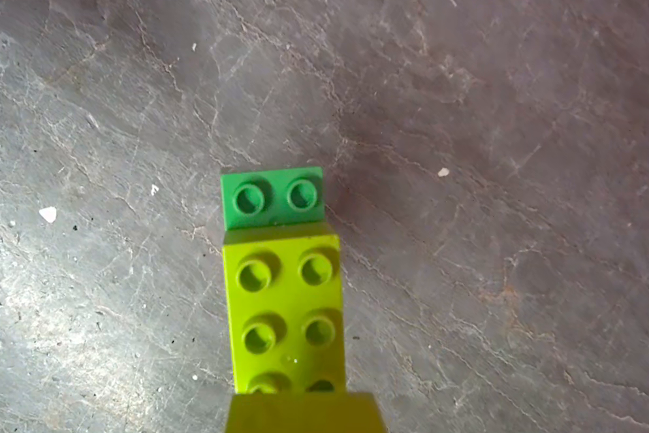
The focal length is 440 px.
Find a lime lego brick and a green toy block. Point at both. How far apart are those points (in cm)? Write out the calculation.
Lime lego brick: pixel (284, 280), depth ≈ 11.8 cm
Green toy block: pixel (266, 198), depth ≈ 13.2 cm
Difference in the image plane ≈ 2.2 cm
Depth difference = 13.2 − 11.8 = 1.4 cm
Straight-line distance = √(difference in the image plane² + depth difference²) = √(2.2² + 1.4²) = 2.6 cm
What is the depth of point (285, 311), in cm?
11.9
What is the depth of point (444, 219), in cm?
29.4
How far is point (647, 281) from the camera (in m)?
0.33
